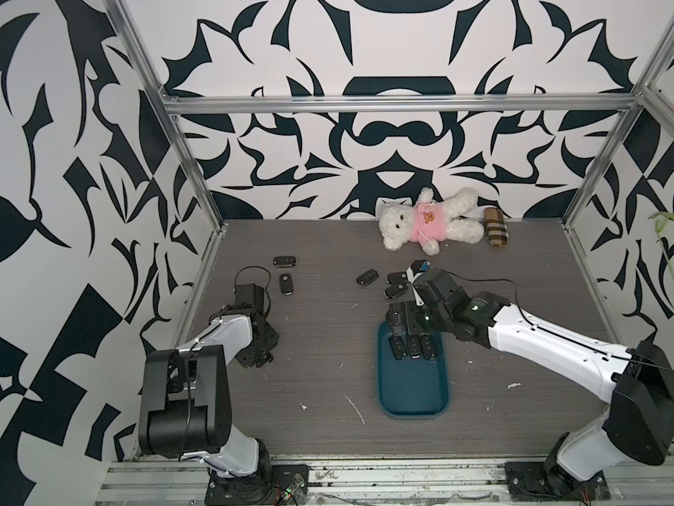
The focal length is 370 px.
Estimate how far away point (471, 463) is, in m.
0.79
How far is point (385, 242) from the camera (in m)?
1.14
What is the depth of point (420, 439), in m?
0.81
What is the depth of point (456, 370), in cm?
91.1
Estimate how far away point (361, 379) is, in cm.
89.9
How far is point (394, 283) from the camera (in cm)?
105.7
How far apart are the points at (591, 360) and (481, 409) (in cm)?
43.9
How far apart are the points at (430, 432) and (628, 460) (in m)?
0.42
